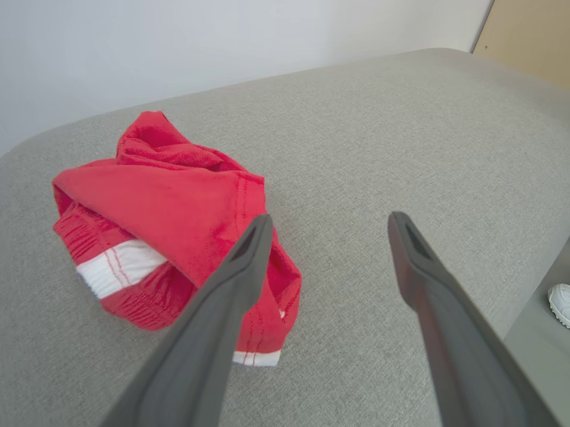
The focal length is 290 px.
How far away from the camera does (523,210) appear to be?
335mm

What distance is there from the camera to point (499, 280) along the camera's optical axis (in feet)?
0.89

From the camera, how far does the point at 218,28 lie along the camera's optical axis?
63.7 centimetres

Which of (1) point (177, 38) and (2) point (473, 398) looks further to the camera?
(1) point (177, 38)

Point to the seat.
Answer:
[421,130]

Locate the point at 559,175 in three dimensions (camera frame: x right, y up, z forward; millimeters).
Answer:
(402, 55, 388)

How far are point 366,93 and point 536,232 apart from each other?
0.32 metres

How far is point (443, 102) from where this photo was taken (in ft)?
1.59

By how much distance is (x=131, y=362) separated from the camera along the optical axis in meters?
0.22

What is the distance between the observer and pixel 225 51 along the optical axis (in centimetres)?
68.1

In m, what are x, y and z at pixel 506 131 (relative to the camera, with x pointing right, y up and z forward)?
(0.359, 0.134, 0.441)

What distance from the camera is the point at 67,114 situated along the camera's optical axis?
0.61 m

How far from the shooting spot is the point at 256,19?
2.171ft

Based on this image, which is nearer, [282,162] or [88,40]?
[282,162]

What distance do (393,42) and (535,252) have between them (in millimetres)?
860

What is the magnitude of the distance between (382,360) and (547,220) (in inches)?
11.89

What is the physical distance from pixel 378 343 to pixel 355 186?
6.71 inches

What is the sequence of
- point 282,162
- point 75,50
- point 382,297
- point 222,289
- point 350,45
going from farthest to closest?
point 350,45, point 75,50, point 282,162, point 382,297, point 222,289
